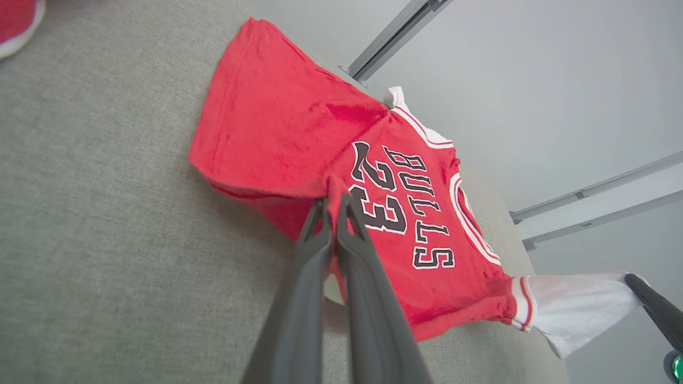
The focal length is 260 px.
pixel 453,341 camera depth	26 cm.
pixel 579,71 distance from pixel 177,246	95 cm.
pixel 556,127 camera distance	81 cm.
